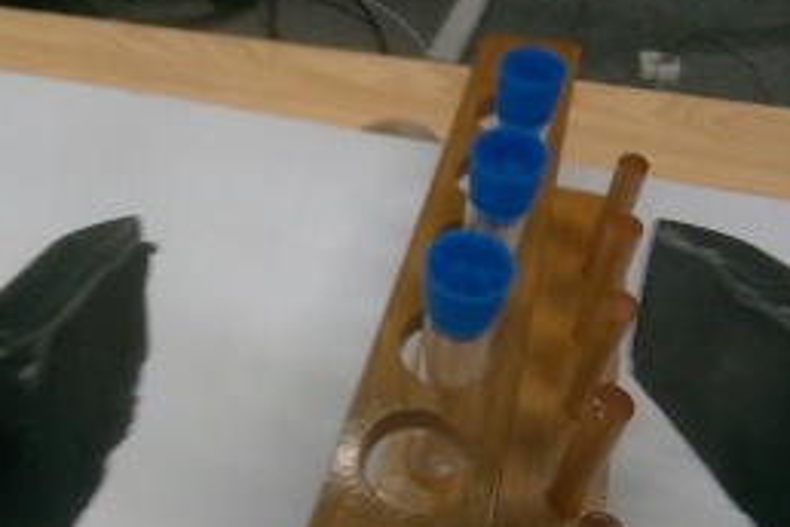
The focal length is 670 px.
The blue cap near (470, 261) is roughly 0.6 inches across.
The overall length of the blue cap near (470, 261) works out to 0.8 inches.
